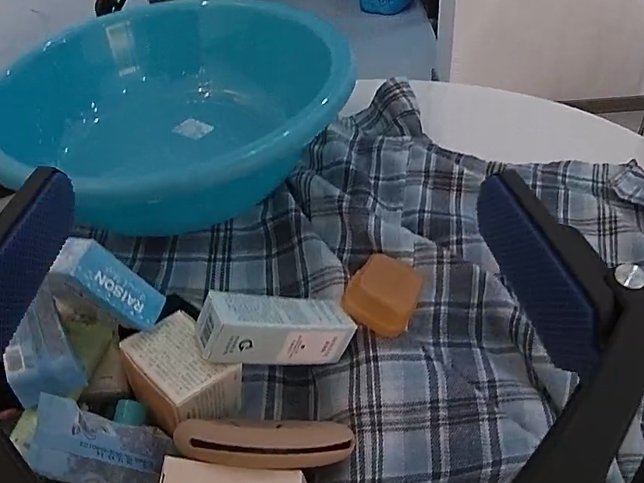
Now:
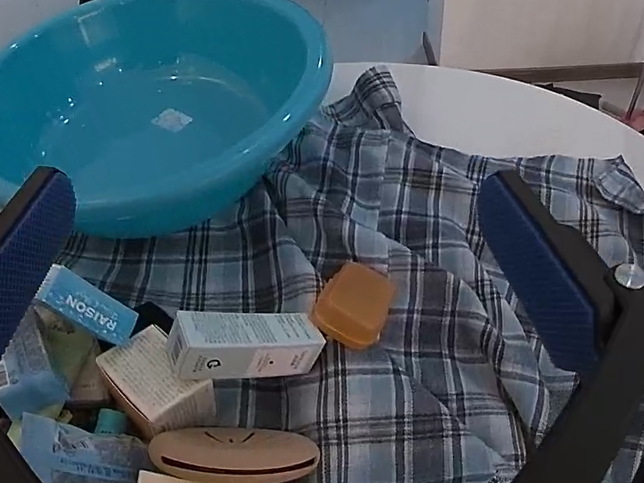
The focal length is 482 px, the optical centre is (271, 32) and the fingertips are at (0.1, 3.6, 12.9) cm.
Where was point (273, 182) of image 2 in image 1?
[296, 184]
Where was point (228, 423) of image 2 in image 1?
[254, 415]
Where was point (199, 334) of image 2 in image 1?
[232, 313]
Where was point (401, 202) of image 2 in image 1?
[424, 202]
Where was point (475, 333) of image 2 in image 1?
[504, 321]
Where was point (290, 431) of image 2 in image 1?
[321, 421]
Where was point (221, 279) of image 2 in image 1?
[245, 276]
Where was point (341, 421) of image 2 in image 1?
[375, 407]
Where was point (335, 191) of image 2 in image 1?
[359, 191]
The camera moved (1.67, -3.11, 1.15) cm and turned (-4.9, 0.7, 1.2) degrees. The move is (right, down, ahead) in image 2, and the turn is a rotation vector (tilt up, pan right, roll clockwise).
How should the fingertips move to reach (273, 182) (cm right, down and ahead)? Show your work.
Same point in image 1: (296, 184)
Lens distortion: small
Without the rotation = (296, 184) rotated by (4.9, -0.7, -1.2) degrees = (292, 139)
Shift in y = 139 - 182 = -43 px
Pixels from centre = 139 - 32 = 107 px
Depth = (focal length * move down - pixels from centre * move ahead) / shift = (482 * (-3.11) - 107 * 1.15) / (-43) = (-1499.02 - 123.05) / (-43) = -1622.07 / (-43) = 37.7 cm
Right of the camera ≈ 0.2 cm
Down from the camera ≈ 12.1 cm
From the fingertips = (right, down, depth) - fingertips = (0.2, 12.1, 37.7) - (0.1, 3.6, 12.9) = (0.1, 8.5, 24.8) cm
Between the fingers? no
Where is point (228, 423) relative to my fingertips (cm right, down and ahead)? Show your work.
Same point in image 1: (254, 415)
Lens distortion: too large to triangulate
Estimated depth ≈ 20.7 cm
Right of the camera ≈ -2.5 cm
Down from the camera ≈ 22.4 cm
From the fingertips = (right, down, depth) - fingertips = (-2.5, 22.4, 20.7) - (0.1, 3.6, 12.9) = (-2.6, 18.8, 7.8) cm
Between the fingers? no
